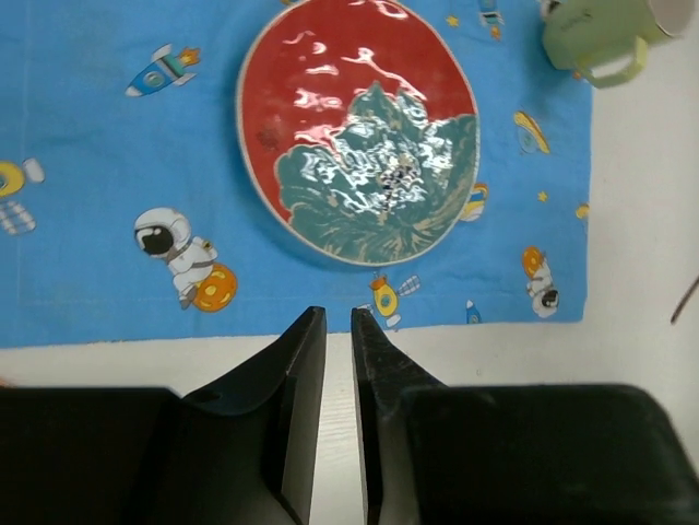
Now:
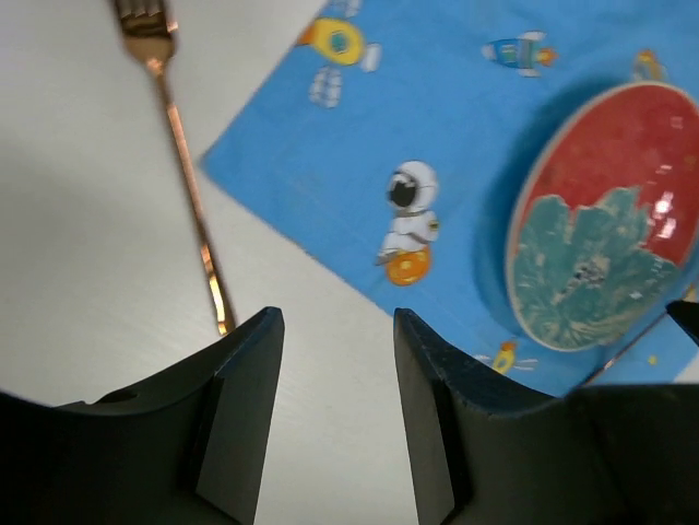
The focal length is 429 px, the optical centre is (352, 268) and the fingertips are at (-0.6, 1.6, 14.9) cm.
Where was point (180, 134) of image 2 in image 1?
out of view
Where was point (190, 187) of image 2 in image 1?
out of view
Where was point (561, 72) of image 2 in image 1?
[214, 56]
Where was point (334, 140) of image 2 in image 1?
[59, 248]
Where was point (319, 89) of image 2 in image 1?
[9, 224]
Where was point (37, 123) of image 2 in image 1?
out of view
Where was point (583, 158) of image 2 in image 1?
[291, 99]
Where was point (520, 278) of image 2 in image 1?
[321, 229]
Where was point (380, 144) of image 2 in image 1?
[103, 223]
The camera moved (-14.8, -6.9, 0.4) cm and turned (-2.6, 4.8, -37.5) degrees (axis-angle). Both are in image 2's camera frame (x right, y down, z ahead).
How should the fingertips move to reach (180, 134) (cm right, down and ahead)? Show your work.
Match in image 1: out of view, so can't triangulate
Depth by eye ≈ 21.8 cm
Right of the camera = (x - centre x) · depth / focal length = (180 - 352) · 21.8 / 429 = -8.7 cm
Down from the camera = (y - centre y) · depth / focal length = (134 - 268) · 21.8 / 429 = -6.8 cm
Offset = (right, down, depth) - fingertips = (-8.7, -6.8, 21.8) - (-0.6, 1.6, 14.9) = (-8.1, -8.4, 6.9) cm
Would the fingertips close on that exact spot? no
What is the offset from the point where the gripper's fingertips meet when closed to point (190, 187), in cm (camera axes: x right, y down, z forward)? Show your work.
Match in image 1: out of view, so can't triangulate
Depth by eye ≈ 22.8 cm
Right of the camera = (x - centre x) · depth / focal length = (190 - 352) · 22.8 / 429 = -8.6 cm
Down from the camera = (y - centre y) · depth / focal length = (187 - 268) · 22.8 / 429 = -4.3 cm
Offset = (right, down, depth) - fingertips = (-8.6, -4.3, 22.8) - (-0.6, 1.6, 14.9) = (-8.0, -5.9, 7.9) cm
Would the fingertips close on that exact spot? no
